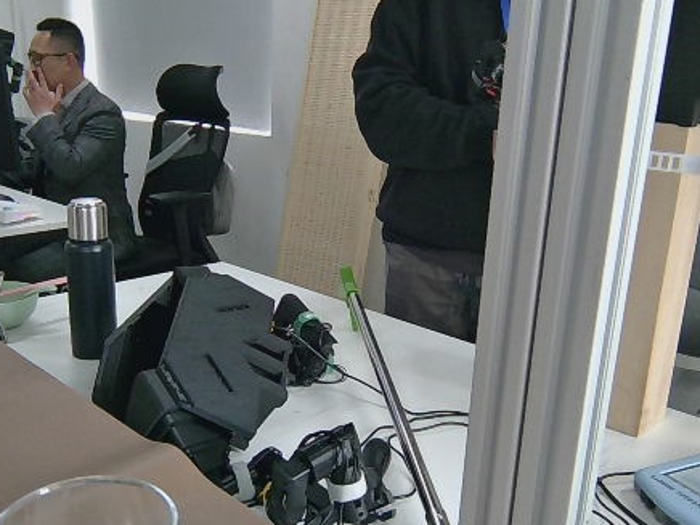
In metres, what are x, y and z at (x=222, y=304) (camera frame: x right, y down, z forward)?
(-0.155, 0.051, 0.896)

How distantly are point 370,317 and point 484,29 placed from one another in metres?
0.531

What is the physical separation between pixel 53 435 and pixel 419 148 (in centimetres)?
76.9

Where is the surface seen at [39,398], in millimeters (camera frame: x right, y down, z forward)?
(-330, 145, 770)

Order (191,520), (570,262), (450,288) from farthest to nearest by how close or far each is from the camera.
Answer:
(450,288)
(191,520)
(570,262)

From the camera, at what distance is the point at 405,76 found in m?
1.289

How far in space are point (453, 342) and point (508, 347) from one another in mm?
903

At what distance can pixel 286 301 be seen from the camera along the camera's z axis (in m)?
1.085

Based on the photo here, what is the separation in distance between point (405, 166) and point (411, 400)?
0.453 m

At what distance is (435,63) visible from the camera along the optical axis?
1271 millimetres

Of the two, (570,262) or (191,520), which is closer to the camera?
(570,262)

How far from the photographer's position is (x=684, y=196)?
2.980 ft

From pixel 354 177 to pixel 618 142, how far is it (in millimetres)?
2403

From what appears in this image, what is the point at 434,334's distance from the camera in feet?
4.291

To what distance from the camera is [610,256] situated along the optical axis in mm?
333

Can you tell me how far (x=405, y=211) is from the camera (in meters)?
1.365

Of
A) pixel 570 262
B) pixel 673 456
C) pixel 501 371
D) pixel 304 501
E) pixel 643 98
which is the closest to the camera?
pixel 643 98

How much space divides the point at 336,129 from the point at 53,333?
169.1cm

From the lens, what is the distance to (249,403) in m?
0.792

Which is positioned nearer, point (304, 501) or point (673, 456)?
point (304, 501)

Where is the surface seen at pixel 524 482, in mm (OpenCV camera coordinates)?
(89, 112, 378)

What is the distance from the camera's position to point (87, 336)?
44.25 inches

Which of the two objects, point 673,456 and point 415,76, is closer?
point 673,456
